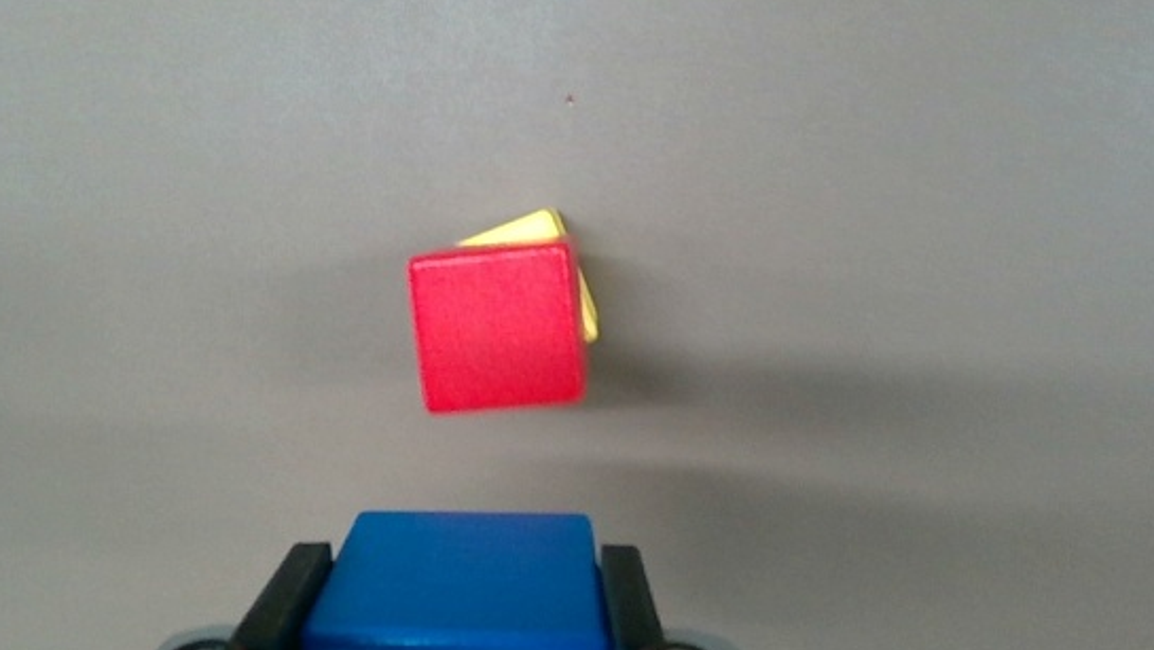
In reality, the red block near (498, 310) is 48 mm wide.
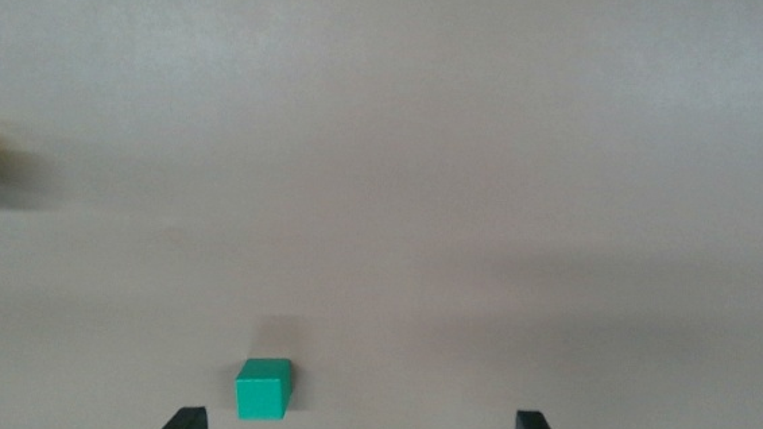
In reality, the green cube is 57 mm wide.
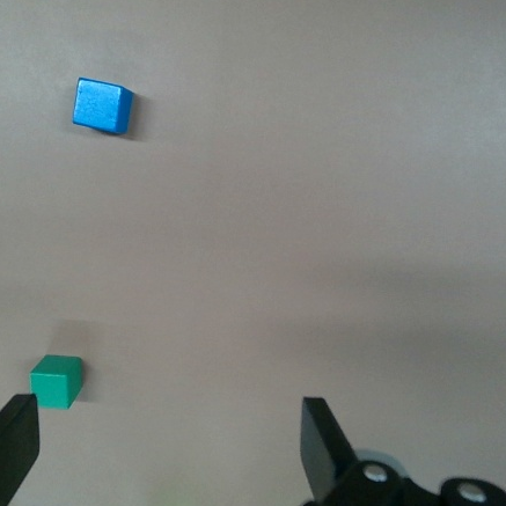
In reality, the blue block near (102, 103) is 59 mm wide.
